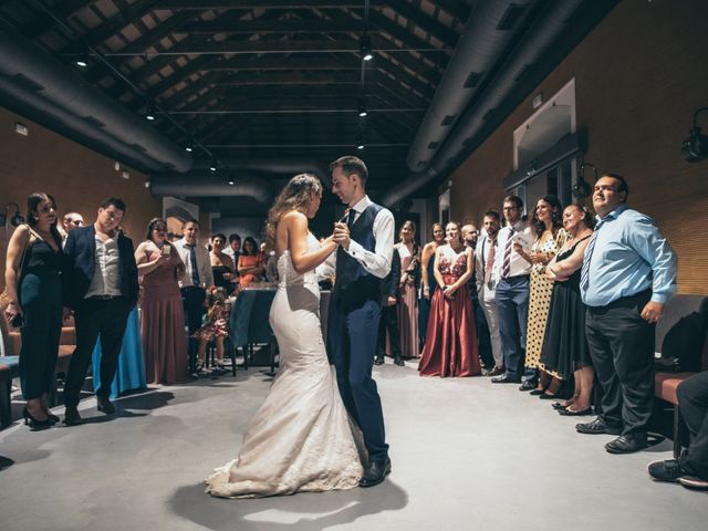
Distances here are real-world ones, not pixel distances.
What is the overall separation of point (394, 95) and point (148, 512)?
10760 mm

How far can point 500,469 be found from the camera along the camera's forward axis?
2.65 m

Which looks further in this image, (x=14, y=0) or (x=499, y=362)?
(x=14, y=0)

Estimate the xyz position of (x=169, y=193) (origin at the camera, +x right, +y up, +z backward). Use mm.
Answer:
(-4328, 1702, -12406)

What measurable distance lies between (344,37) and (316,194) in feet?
30.7

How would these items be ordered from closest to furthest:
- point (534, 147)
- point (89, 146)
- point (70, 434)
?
point (70, 434)
point (534, 147)
point (89, 146)

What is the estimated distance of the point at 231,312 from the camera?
17.9ft

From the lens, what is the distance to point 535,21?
508cm

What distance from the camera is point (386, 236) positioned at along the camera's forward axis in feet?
8.20

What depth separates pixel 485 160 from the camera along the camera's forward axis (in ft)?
28.8

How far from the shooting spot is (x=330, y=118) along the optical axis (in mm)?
14125

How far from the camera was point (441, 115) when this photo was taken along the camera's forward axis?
25.3 ft

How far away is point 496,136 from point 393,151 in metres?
7.75

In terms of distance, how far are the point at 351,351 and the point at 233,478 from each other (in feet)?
2.57

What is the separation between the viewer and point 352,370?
2443 mm

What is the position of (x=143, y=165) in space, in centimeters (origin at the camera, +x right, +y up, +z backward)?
(-465, 221, -1165)

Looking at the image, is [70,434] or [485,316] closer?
[70,434]

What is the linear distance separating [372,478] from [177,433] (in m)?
1.55

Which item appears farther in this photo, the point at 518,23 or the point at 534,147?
the point at 534,147

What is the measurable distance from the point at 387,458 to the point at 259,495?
24.9 inches

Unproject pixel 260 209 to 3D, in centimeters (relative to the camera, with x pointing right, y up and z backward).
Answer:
(-274, 164, -1548)

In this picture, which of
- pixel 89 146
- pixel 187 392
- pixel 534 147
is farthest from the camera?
pixel 89 146

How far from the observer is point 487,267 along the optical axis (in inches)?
213
